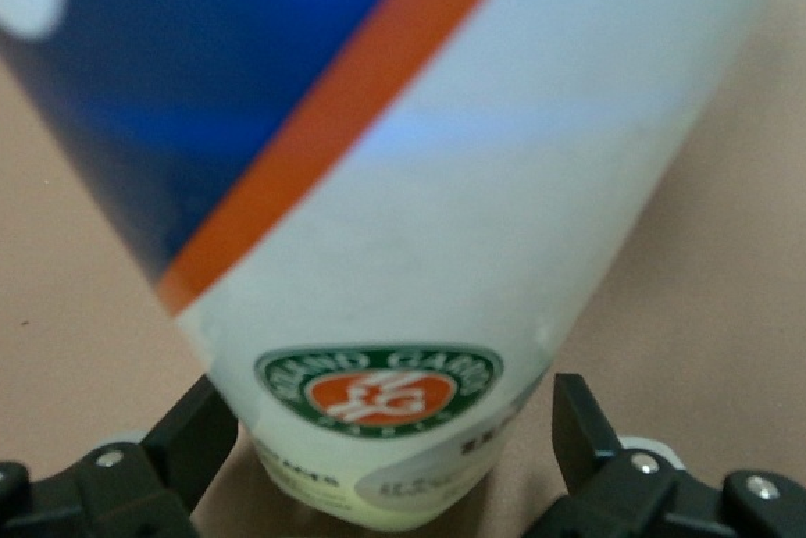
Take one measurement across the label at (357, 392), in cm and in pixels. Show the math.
True size ≈ 3.6 cm
Opposite edges: (272, 394), (488, 389)
Apparent size = √((488 - 272)² + (394 - 389)²) = 216 px
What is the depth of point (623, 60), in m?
0.141
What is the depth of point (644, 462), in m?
0.108
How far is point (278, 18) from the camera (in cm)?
9.1
